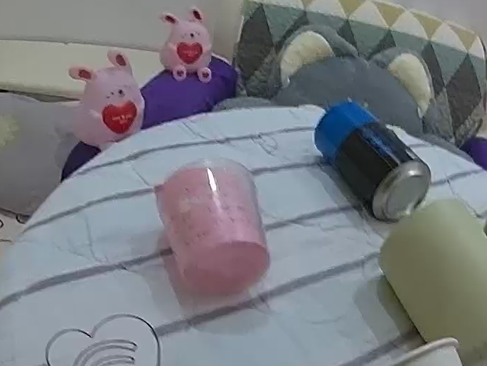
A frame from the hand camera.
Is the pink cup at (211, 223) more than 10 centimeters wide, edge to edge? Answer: No.
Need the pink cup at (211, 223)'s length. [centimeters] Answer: 8 centimeters.
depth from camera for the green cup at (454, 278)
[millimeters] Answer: 225 millimeters.
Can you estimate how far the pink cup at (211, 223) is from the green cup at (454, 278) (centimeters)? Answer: 15 centimeters.
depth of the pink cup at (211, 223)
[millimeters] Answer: 252 millimeters.
